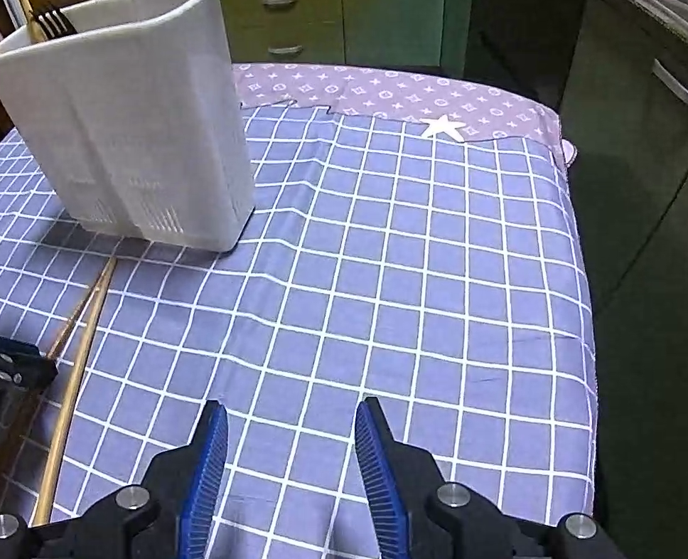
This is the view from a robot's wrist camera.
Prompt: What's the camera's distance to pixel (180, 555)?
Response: Around 5.9 centimetres

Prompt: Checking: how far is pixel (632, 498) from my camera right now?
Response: Around 63.1 centimetres

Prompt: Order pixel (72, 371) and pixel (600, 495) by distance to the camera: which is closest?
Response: Pixel (72, 371)

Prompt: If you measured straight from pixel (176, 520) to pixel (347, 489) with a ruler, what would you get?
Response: Around 13.6 centimetres

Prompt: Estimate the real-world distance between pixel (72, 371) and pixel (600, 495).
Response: Around 99.4 centimetres

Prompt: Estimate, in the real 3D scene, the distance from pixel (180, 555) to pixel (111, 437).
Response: Around 17.3 centimetres

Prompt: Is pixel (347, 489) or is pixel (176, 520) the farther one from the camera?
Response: Pixel (347, 489)

